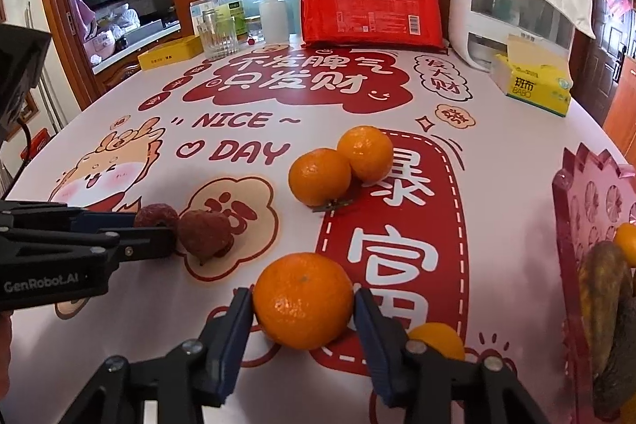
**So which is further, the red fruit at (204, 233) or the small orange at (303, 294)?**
It's the red fruit.

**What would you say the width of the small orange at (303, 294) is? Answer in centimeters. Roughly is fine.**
4 cm, roughly.

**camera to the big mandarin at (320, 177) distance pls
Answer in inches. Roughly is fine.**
6 in, roughly.

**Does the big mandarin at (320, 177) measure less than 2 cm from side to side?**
No.

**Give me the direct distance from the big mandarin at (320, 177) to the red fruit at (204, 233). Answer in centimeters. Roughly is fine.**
I'd say 7 cm.

